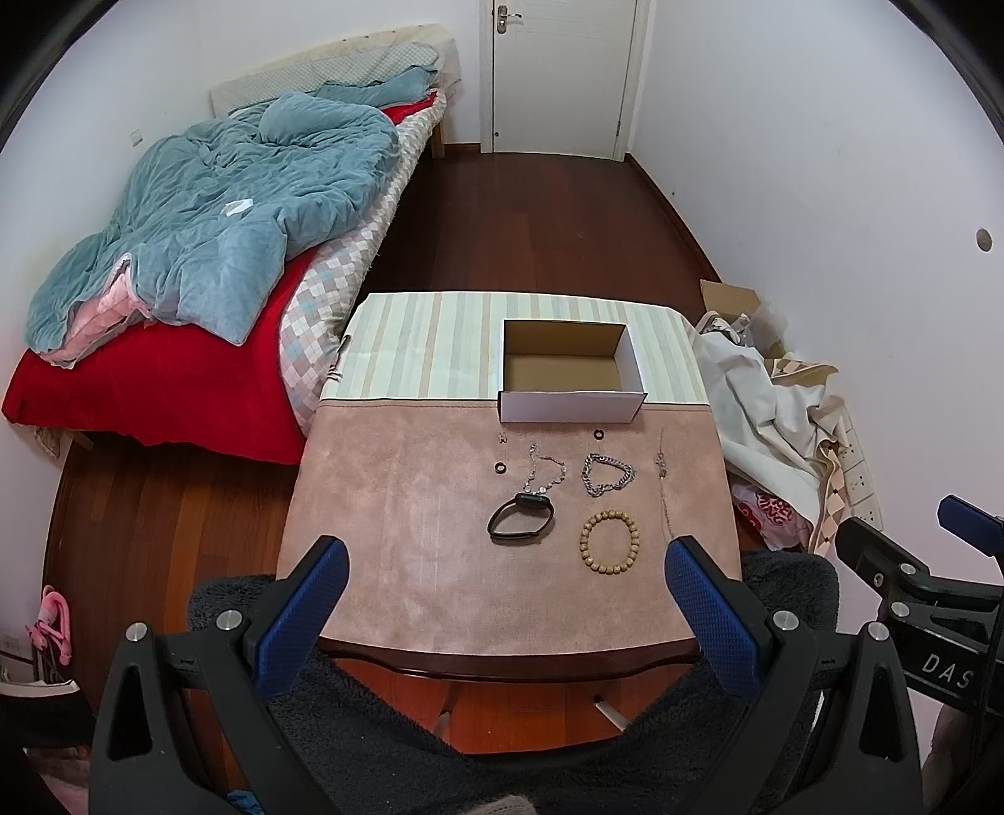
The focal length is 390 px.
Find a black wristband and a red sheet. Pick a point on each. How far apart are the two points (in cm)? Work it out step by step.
Black wristband: at (524, 502), depth: about 42.5 cm
Red sheet: at (186, 386), depth: about 55.7 cm
Gap across the image: about 66.1 cm
Depth gap = 55.7 - 42.5 = 13.2 cm
Distance = sqrt(gap across the image^2 + depth gap^2) = sqrt(66.1^2 + 13.2^2) = 67.4 cm
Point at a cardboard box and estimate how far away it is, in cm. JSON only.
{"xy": [563, 372], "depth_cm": 54.6}
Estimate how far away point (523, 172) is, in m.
1.844
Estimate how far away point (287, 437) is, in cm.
64.9
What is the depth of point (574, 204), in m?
1.652
